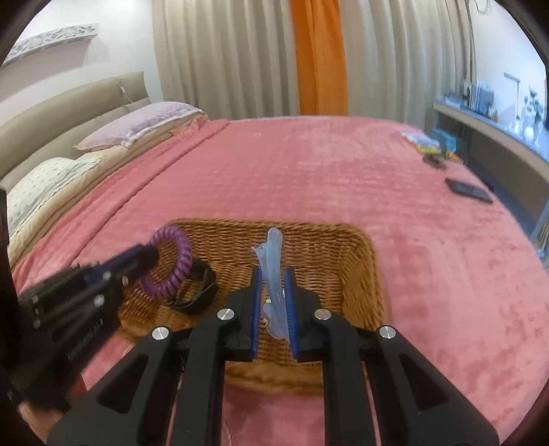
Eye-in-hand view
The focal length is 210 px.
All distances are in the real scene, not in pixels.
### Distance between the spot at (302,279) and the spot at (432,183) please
around 44.7 centimetres

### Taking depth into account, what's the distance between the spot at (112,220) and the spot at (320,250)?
around 51.4 centimetres

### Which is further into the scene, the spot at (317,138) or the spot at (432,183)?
the spot at (317,138)

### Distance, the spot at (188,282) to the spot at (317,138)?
around 68.3 centimetres

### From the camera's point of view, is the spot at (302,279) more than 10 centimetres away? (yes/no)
yes

